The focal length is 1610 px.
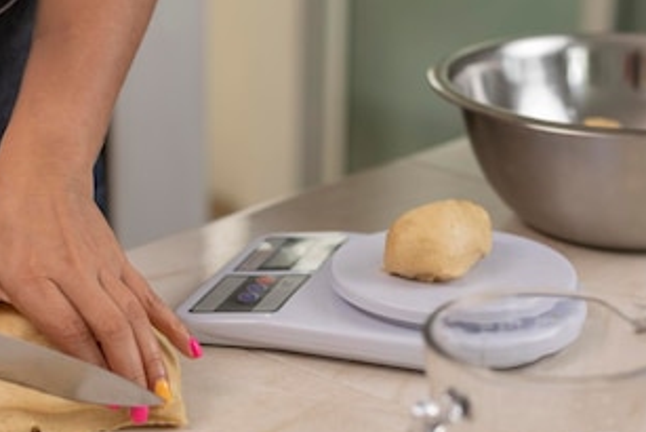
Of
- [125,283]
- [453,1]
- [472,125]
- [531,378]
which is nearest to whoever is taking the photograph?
[531,378]

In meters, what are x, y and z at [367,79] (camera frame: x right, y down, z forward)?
(0.09, -0.27, 3.25)

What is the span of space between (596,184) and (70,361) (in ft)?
1.42

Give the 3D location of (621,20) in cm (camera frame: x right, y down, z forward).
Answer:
(50, -33, 277)

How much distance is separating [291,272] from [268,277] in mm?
18

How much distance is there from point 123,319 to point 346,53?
93.1 inches

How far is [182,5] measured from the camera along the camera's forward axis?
96.5 inches

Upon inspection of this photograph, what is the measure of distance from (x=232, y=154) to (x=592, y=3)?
0.94 m

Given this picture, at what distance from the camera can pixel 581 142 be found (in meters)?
1.13

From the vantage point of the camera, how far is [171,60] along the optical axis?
246cm

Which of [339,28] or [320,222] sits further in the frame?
[339,28]

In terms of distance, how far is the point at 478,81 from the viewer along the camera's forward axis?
1309 millimetres

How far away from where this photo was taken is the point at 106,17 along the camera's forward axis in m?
1.11

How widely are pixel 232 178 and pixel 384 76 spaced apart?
0.42 metres

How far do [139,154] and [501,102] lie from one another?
1.19m

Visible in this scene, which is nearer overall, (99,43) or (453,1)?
(99,43)

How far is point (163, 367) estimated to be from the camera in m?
0.91

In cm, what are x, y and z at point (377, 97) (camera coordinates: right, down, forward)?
(11, -24, 325)

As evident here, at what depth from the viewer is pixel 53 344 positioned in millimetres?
937

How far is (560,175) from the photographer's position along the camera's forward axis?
1.14 metres

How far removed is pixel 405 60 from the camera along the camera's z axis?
317 cm

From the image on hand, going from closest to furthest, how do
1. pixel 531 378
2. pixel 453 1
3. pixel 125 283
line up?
1. pixel 531 378
2. pixel 125 283
3. pixel 453 1

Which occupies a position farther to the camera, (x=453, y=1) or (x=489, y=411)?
(x=453, y=1)
